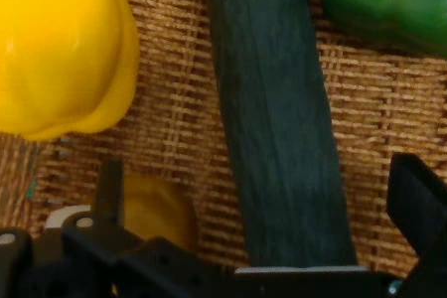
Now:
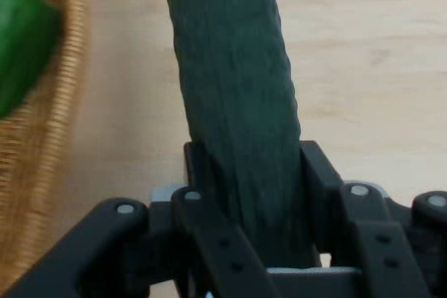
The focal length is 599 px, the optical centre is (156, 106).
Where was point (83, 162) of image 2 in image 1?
out of view
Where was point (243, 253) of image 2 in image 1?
on the gripper
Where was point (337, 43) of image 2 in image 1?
out of view
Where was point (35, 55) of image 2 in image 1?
out of view
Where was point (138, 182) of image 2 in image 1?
out of view
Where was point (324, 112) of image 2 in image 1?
out of view
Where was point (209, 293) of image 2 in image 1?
on the gripper
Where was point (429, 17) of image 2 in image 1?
out of view
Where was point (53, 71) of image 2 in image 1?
out of view
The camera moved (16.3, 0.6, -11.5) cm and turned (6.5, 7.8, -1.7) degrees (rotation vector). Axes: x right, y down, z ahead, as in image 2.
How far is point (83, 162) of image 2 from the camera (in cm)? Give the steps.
In image 1: out of view, so can't triangulate
Depth ~ 35.7 cm
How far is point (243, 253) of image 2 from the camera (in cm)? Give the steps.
In image 1: it moves with the camera, so can't triangulate
Depth ~ 11.5 cm
